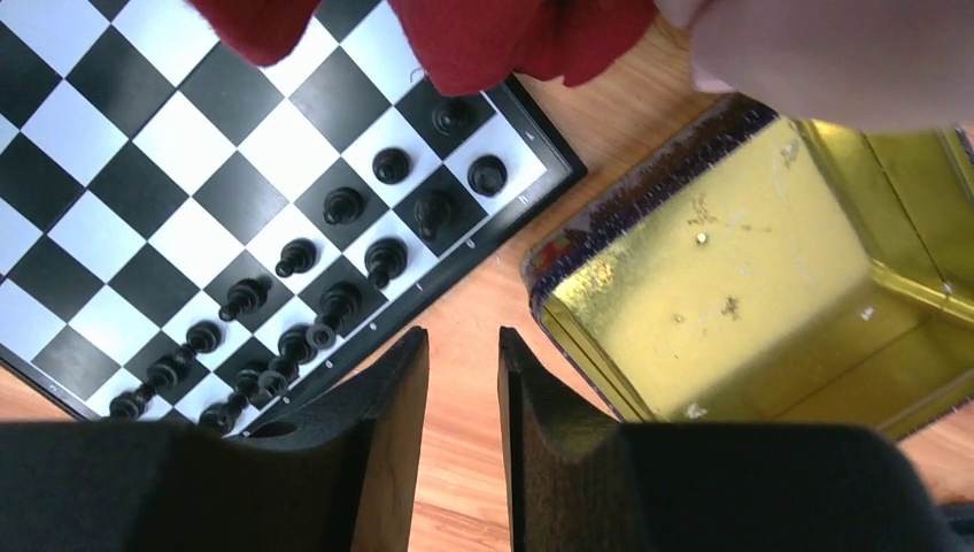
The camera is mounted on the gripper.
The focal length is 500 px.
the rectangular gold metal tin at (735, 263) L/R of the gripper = right
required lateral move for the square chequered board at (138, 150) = left
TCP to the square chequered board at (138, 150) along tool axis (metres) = 0.095
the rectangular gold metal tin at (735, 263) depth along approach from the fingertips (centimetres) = 8.4
